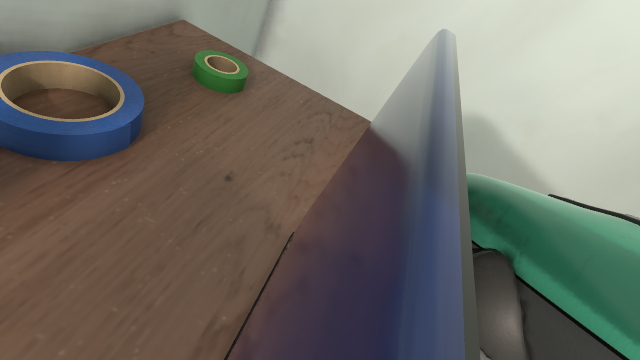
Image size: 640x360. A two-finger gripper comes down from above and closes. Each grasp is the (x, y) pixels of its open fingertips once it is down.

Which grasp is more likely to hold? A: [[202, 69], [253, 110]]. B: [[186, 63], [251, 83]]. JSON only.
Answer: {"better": "B", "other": "finger_hits_object"}

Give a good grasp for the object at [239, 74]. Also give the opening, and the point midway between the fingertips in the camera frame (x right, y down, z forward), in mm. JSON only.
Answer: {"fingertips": [[183, 63], [253, 85]], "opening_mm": 83, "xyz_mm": [-120, -125, 431]}

